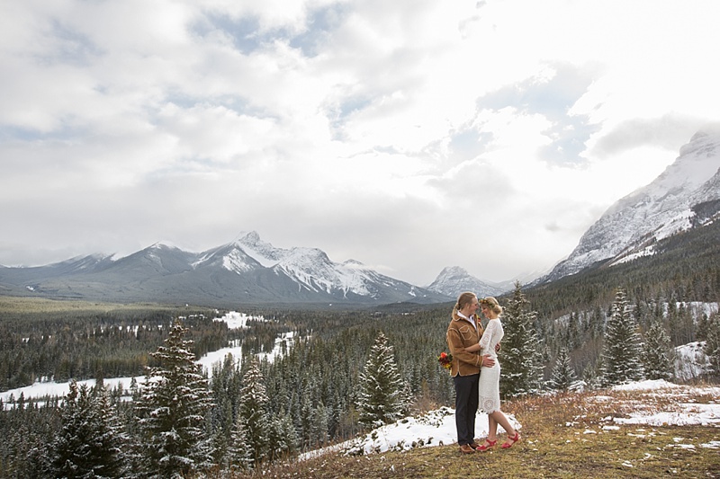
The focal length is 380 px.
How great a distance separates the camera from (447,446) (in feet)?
28.6

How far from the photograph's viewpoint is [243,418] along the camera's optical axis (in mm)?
29938

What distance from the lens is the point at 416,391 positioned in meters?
65.1

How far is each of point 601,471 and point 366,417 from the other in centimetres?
2724

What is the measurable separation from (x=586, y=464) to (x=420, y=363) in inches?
2961

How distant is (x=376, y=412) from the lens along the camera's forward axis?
99.4 feet

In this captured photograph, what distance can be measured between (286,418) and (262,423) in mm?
10542

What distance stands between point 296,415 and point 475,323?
65.2m

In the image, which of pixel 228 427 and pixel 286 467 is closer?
pixel 286 467

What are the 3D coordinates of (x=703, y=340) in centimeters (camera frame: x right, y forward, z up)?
(6341, 6956, -1862)

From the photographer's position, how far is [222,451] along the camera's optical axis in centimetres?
3152

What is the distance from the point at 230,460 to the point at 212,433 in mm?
46763

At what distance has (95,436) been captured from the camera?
2097cm

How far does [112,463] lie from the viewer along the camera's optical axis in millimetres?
21484

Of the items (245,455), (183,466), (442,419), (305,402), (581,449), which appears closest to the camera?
(581,449)

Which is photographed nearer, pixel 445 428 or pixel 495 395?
pixel 495 395

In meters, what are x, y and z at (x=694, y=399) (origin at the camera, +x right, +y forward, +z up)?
(10.96, 12.34, -5.25)

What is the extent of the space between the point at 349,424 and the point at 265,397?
3868 centimetres

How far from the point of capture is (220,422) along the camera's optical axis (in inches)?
3093

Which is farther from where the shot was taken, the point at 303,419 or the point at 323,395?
the point at 323,395

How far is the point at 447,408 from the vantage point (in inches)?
583

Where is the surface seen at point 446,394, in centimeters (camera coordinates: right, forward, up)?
(1584, 6869, -2839)

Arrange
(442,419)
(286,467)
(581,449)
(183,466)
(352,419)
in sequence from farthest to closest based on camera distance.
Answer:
(352,419) → (183,466) → (442,419) → (286,467) → (581,449)
